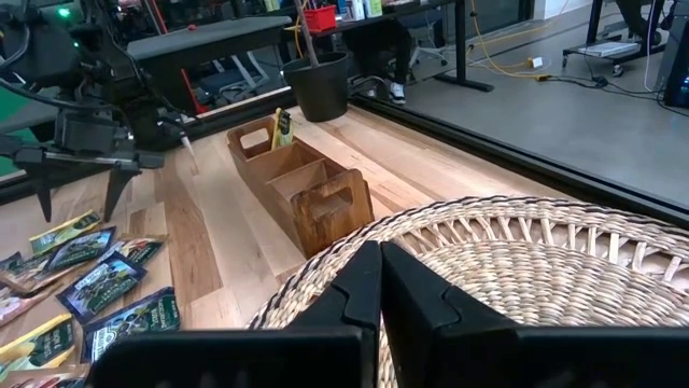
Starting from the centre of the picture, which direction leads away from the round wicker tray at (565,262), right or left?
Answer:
left
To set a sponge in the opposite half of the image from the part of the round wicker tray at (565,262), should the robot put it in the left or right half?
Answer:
left
